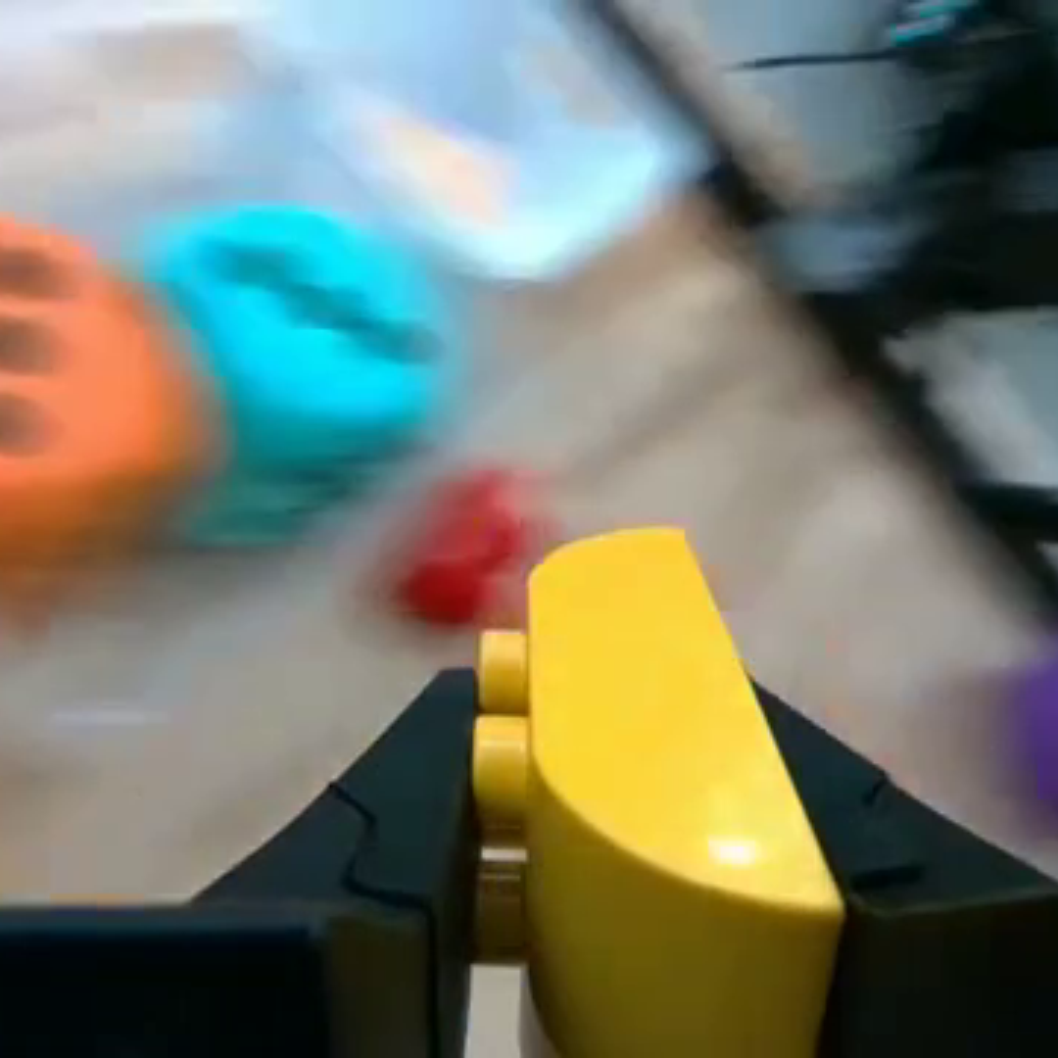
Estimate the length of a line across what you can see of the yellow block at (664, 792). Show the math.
True span ≈ 2.5 cm
Edges: (474, 797), (798, 790)
Span in the image = √((798 − 474)² + (797 − 790)²) = 324 px
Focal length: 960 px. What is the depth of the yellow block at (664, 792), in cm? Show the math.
Depth = focal length × true span ÷ span in the image = 960 × 2.5 ÷ 324 = 7.4 cm
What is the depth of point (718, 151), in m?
0.65
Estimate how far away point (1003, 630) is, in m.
0.59
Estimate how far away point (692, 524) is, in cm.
46.3
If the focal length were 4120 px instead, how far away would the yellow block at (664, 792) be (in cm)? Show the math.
Depth = focal length × true span ÷ span in the image = 4120 × 2.5 ÷ 324 = 31.8 cm
